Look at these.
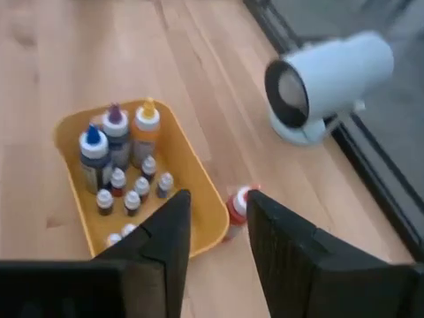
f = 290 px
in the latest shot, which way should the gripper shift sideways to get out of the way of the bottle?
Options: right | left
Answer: right
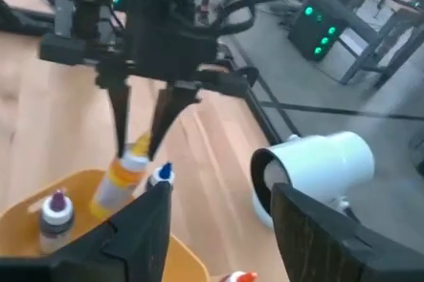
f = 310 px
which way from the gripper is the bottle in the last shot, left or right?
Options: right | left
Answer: left
